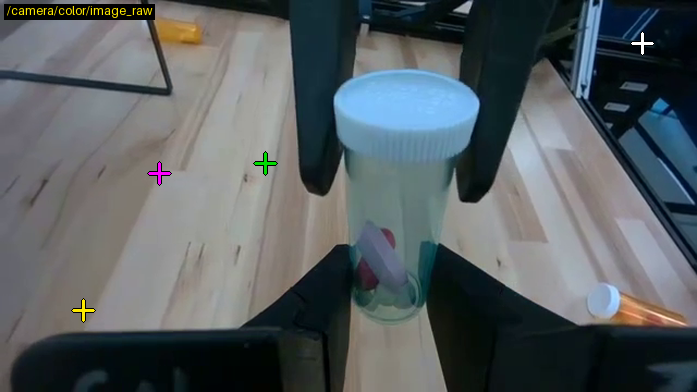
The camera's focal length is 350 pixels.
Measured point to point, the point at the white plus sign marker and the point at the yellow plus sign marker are eighty-six centimetres apart.
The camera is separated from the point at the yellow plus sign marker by twenty-two centimetres.
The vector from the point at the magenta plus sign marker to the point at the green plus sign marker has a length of nine centimetres.
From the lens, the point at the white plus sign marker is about sixty-one centimetres away.
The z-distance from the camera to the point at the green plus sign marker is thirty-three centimetres.
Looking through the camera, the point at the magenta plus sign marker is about thirty centimetres away.
